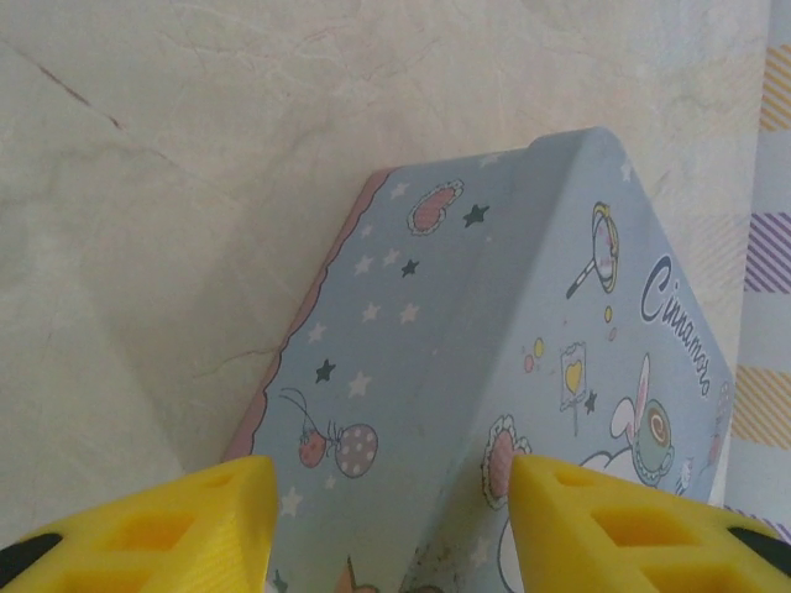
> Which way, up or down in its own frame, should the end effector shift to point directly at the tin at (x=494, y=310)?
Up
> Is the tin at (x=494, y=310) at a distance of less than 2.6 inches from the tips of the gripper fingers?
Yes
